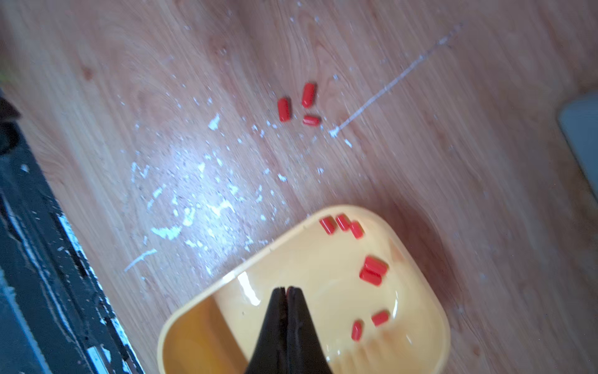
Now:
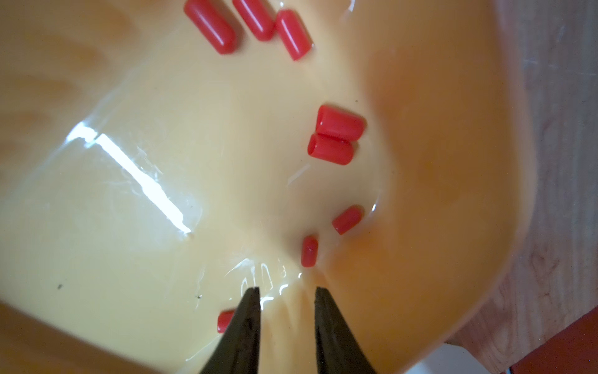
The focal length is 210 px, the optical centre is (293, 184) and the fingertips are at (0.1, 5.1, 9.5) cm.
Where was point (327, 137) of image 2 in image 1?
[369, 271]
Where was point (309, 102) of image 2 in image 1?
[361, 254]
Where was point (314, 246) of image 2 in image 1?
[360, 328]
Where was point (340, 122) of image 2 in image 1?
[375, 264]
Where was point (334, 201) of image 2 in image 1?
[373, 305]
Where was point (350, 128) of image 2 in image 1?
[380, 268]
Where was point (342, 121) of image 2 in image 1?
[376, 264]
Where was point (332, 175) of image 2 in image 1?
[371, 290]
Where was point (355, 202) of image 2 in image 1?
[384, 307]
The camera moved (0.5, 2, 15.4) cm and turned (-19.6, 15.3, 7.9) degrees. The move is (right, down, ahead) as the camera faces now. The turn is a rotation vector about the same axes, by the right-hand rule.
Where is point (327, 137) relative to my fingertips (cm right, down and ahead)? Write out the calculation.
In image 1: (369, 271)
Lens distortion: small, but non-square pixels can throw off triangulation
Depth ≈ 10.8 cm
Right of the camera ≈ 1.7 cm
Down from the camera ≈ -2.2 cm
Offset = (right, down, depth) - fingertips = (1.7, -2.2, 10.8) - (0.1, 5.1, 9.5) = (1.6, -7.3, 1.3) cm
Between the fingers? no
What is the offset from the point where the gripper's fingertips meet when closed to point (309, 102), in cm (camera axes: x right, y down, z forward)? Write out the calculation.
In image 1: (361, 254)
Lens distortion: small, but non-square pixels can throw off triangulation
Depth ≈ 10.5 cm
Right of the camera ≈ 0.8 cm
Down from the camera ≈ -3.8 cm
Offset = (right, down, depth) - fingertips = (0.8, -3.8, 10.5) - (0.1, 5.1, 9.5) = (0.7, -8.9, 1.0) cm
Between the fingers? no
